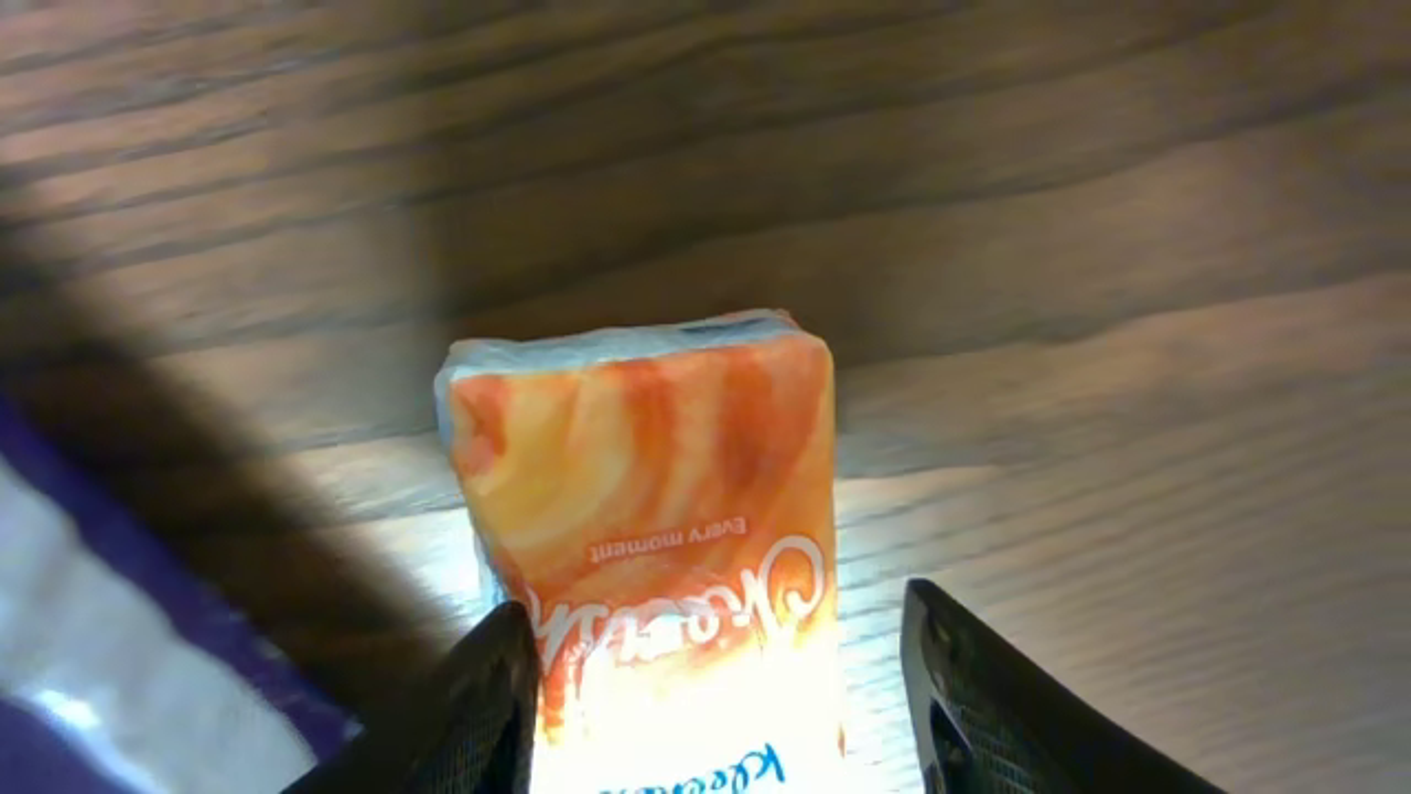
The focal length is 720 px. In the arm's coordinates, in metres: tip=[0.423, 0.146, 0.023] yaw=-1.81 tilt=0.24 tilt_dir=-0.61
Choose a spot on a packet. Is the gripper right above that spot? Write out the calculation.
Packet: at (651, 486)
Where the gripper would land: (697, 656)
Error right in the picture ≈ -0.006 m
Error up in the picture ≈ 0.024 m
Picture right, in the arm's axes = (cos(yaw), sin(yaw)) = (cos(-1.81), sin(-1.81)) = (-0.237, -0.972)
Picture up, in the arm's axes = (-sin(yaw), cos(yaw)) = (0.972, -0.237)
Move = error right × picture right + error up × picture up = -0.006 × (-0.237, -0.972) + 0.024 × (0.972, -0.237) = (0.025, 0.000) m
Goal = tip + move = (0.423, 0.146) + (0.025, 0.000) = (0.448, 0.146) m
Distance to move = √(0.025² + 0.000²) = 0.025 m
Lined up (within 0.02 m)? 0.025 ≥ 0.02, so no
